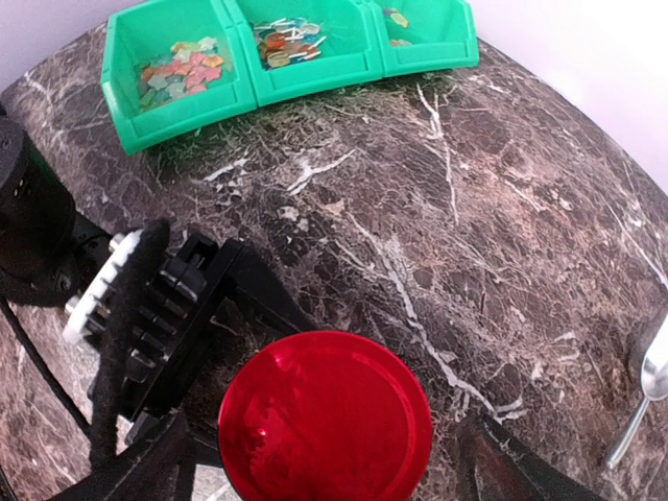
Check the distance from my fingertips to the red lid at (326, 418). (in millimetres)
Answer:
5mm
